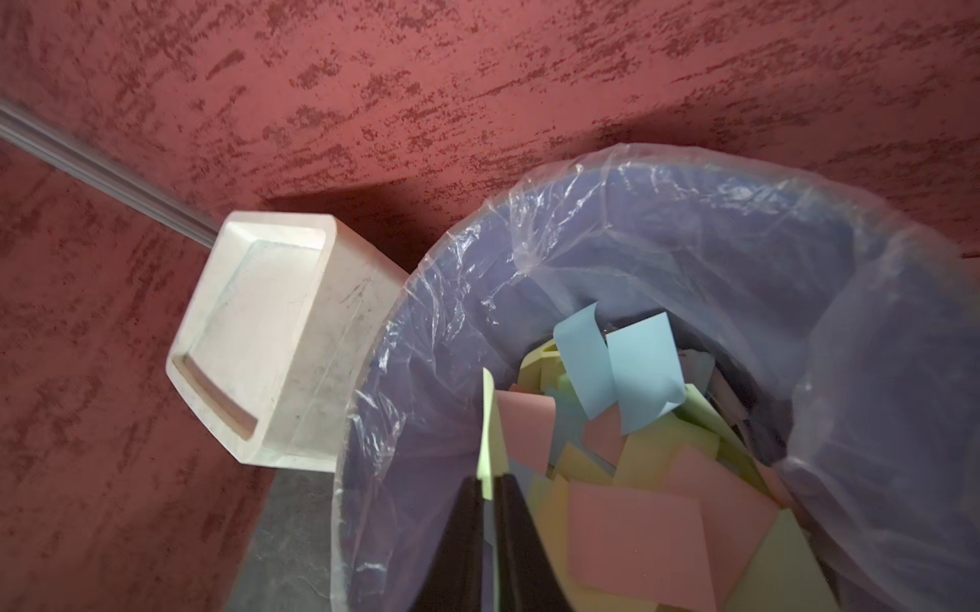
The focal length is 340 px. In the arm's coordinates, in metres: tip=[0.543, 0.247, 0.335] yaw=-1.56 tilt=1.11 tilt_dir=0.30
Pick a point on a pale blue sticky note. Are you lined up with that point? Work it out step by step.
Pale blue sticky note: at (644, 360)
Where the gripper would land if it went straight down: (606, 520)
Offset right in the picture: about 0.039 m
Offset up in the picture: about 0.093 m
Picture right, in the arm's axes = (cos(yaw), sin(yaw)) = (cos(-1.56), sin(-1.56)) = (0.011, -1.000)
Picture up, in the arm's axes = (-sin(yaw), cos(yaw)) = (1.000, 0.011)
Move = offset right * picture right + offset up * picture up = 0.039 * (0.011, -1.000) + 0.093 * (1.000, 0.011) = (0.093, -0.038) m
Goal = tip + move = (0.543, 0.247) + (0.093, -0.038) = (0.636, 0.209) m
Length of the move = sqrt(0.093^2 + (-0.038)^2) = 0.100 m
Lined up (within 0.02 m)? 0.100 >= 0.02, so no
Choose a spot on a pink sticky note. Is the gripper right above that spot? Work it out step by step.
Pink sticky note: at (638, 553)
Where the gripper would land if it went straight down: (606, 520)
Offset right in the picture: about 0.015 m
Offset up in the picture: about -0.015 m
Picture right, in the arm's axes = (cos(yaw), sin(yaw)) = (cos(-1.56), sin(-1.56)) = (0.011, -1.000)
Picture up, in the arm's axes = (-sin(yaw), cos(yaw)) = (1.000, 0.011)
Move = offset right * picture right + offset up * picture up = 0.015 * (0.011, -1.000) + (-0.015) * (1.000, 0.011) = (-0.015, -0.015) m
Goal = tip + move = (0.543, 0.247) + (-0.015, -0.015) = (0.528, 0.232) m
Length of the move = sqrt((-0.015)^2 + (-0.015)^2) = 0.021 m
Lined up (within 0.02 m)? 0.021 >= 0.02, so no
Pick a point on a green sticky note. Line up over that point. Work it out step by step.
Green sticky note: at (784, 583)
Where the gripper would land if it went straight down: (606, 520)
Offset right in the picture: about 0.077 m
Offset up in the picture: about -0.025 m
Picture right, in the arm's axes = (cos(yaw), sin(yaw)) = (cos(-1.56), sin(-1.56)) = (0.011, -1.000)
Picture up, in the arm's axes = (-sin(yaw), cos(yaw)) = (1.000, 0.011)
Move = offset right * picture right + offset up * picture up = 0.077 * (0.011, -1.000) + (-0.025) * (1.000, 0.011) = (-0.024, -0.077) m
Goal = tip + move = (0.543, 0.247) + (-0.024, -0.077) = (0.519, 0.170) m
Length of the move = sqrt((-0.024)^2 + (-0.077)^2) = 0.081 m
Lined up already (within 0.02 m)? 0.081 >= 0.02, so no
